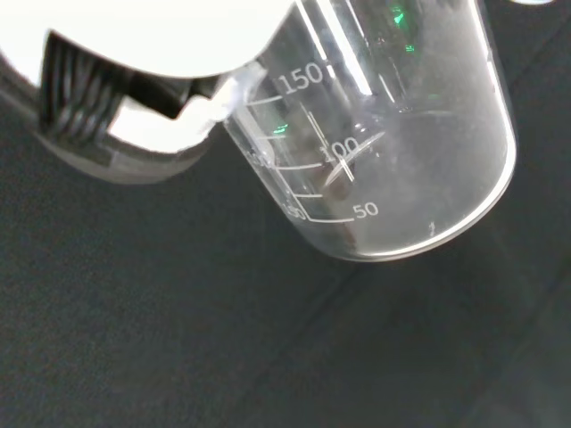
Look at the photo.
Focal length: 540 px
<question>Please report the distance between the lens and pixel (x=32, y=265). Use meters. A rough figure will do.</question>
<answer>0.25 meters</answer>
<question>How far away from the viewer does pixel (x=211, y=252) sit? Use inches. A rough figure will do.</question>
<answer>12 inches</answer>
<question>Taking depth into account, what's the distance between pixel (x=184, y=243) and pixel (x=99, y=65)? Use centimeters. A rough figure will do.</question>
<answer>16 centimeters</answer>
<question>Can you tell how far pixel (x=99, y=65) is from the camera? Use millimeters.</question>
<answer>133 millimeters</answer>
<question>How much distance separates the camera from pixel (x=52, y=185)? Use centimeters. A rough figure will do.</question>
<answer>25 centimeters</answer>
